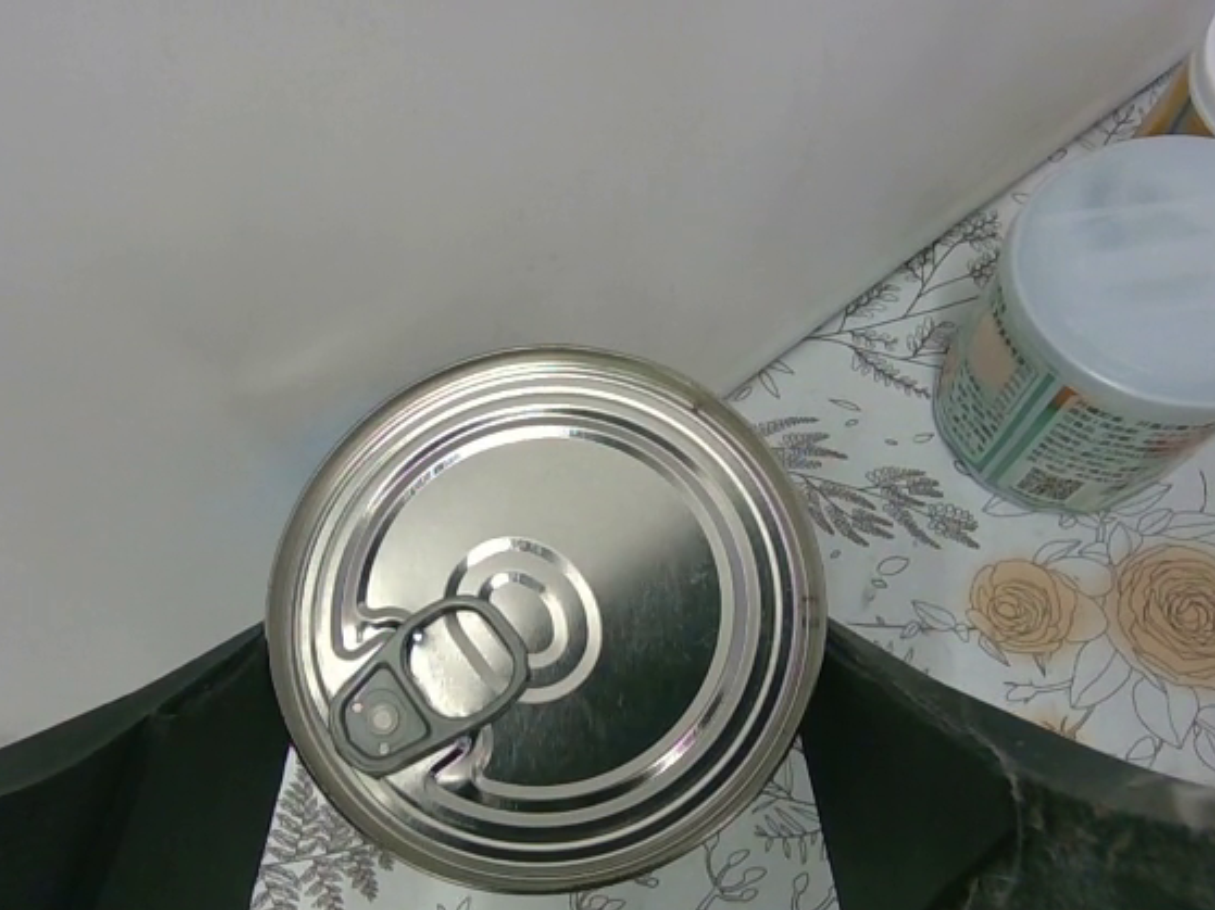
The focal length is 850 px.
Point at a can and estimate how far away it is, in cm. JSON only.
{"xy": [546, 591], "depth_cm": 12.0}
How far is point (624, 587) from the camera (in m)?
0.120
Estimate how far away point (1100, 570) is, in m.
0.227
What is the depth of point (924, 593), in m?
0.231
